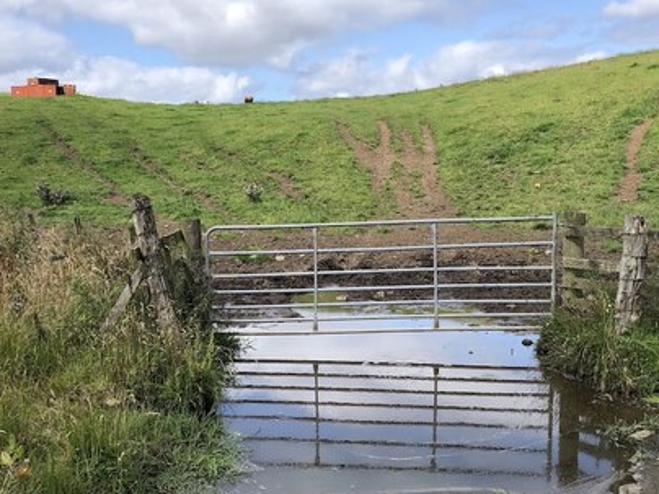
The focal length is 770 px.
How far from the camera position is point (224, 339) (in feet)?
35.7

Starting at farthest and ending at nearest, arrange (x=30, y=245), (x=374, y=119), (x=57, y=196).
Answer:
(x=374, y=119), (x=57, y=196), (x=30, y=245)

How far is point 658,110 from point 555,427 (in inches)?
964

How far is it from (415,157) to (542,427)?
22.1m

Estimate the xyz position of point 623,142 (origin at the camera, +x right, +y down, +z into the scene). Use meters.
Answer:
(10.12, -3.57, 26.86)

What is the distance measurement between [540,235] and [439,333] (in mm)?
8297

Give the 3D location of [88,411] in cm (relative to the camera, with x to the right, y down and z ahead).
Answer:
(-211, 144, 661)

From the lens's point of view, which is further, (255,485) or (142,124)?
(142,124)

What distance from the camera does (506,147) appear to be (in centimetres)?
2889

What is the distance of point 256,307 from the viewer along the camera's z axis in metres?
12.2

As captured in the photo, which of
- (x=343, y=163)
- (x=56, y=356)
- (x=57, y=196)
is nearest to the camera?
(x=56, y=356)

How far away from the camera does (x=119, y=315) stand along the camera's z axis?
8.54m

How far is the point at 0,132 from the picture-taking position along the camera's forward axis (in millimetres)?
32921

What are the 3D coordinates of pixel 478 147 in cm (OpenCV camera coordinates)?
(563, -375, 2938)

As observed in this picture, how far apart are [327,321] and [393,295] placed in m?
3.06

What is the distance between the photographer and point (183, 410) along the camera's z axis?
7945mm

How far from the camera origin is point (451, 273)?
648 inches

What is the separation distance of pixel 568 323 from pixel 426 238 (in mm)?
9646

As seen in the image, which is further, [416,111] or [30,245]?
[416,111]

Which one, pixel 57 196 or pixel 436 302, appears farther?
pixel 57 196

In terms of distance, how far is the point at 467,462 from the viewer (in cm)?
710

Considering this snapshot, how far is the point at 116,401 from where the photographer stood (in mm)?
7073

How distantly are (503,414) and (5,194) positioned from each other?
67.6 feet
